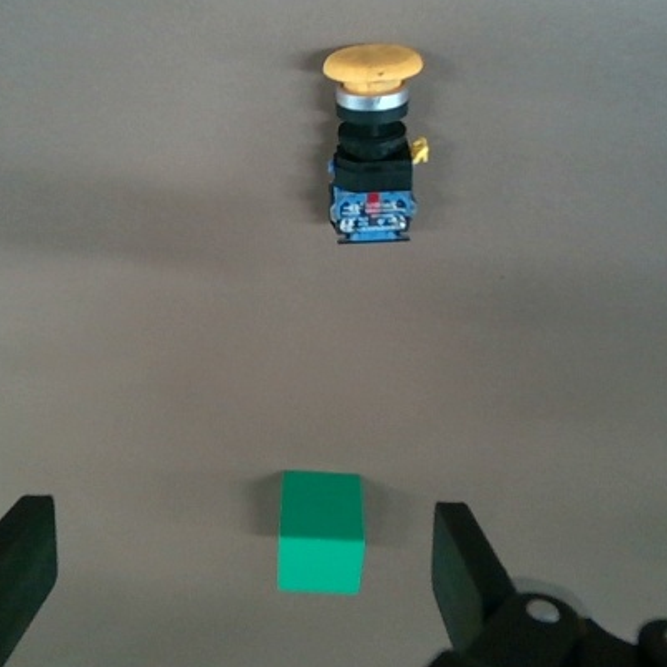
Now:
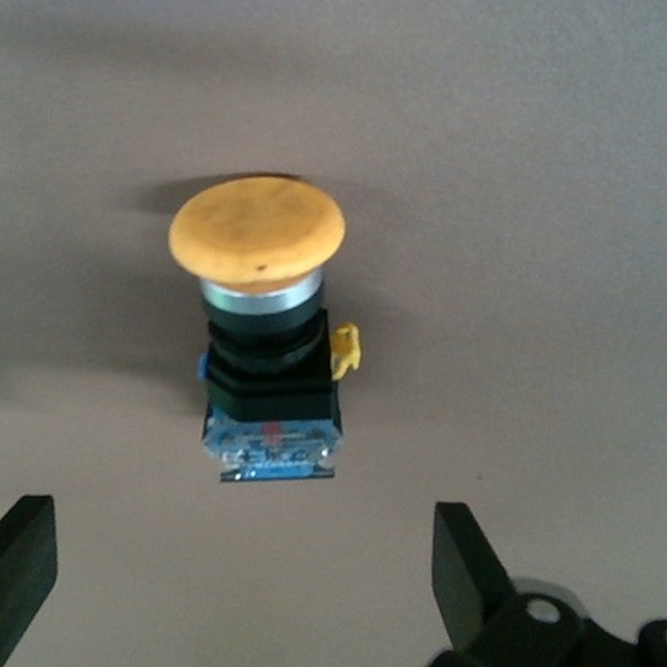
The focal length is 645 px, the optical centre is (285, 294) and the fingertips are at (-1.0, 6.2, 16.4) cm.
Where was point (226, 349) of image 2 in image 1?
[350, 140]
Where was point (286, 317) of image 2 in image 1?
[390, 114]
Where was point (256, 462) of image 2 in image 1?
[362, 226]
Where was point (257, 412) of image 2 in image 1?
[365, 184]
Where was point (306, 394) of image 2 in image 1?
[395, 170]
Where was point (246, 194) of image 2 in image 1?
[366, 48]
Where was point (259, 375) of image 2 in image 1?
[368, 159]
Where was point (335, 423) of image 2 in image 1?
[412, 195]
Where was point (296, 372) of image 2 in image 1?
[390, 157]
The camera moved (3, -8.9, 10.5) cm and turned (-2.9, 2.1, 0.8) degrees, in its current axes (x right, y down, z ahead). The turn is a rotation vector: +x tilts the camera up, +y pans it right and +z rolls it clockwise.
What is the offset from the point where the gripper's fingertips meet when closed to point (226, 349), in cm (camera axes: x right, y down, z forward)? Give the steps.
Match in image 1: (350, 140)
Lens distortion: small
Corrected for the turn = (350, 140) rotated by (2.9, -2.1, -0.8) degrees = (325, 105)
Shift in y = 105 − 349 = -244 px
Pixels from centre = 105 − 294 = -189 px
Depth = (focal length × move down − pixels from centre × move ahead) ÷ shift = (645 × (-8.9) − (-189) × 10.5) ÷ (-244) = (-5740.5 − (-1984.5)) ÷ (-244) = -3756 ÷ (-244) = 15.4 cm
Right of the camera = (x − centre x) × depth ÷ focal length = (226 − 285) × 15.4 ÷ 645 = -1.4 cm
Down from the camera = (y − centre y) × depth ÷ focal length = (349 − 294) × 15.4 ÷ 645 = 1.3 cm
Offset = (right, down, depth) − fingertips = (-1.4, 1.3, 15.4) − (-1.0, 6.2, 16.4) = (-0.4, -4.9, -1.0) cm
Would closing now pinch that exact spot? no
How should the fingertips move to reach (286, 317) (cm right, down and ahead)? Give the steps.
Match in image 1: (390, 114)
Lens distortion: small
Corrected for the turn = (390, 114) rotated by (2.9, -2.1, -0.8) degrees = (365, 78)
Shift in y = 78 − 317 = -239 px
Pixels from centre = 78 − 294 = -216 px
Depth = (focal length × move down − pixels from centre × move ahead) ÷ shift = (645 × (-8.9) − (-216) × 10.5) ÷ (-239) = (-5740.5 − (-2268)) ÷ (-239) = -3472.5 ÷ (-239) = 14.5 cm
Right of the camera = (x − centre x) × depth ÷ focal length = (286 − 285) × 14.5 ÷ 645 = 0.0 cm
Down from the camera = (y − centre y) × depth ÷ focal length = (317 − 294) × 14.5 ÷ 645 = 0.5 cm
Offset = (right, down, depth) − fingertips = (0.0, 0.5, 14.5) − (-1.0, 6.2, 16.4) = (1.0, -5.7, -1.9) cm
Would closing now pinch that exact spot? no
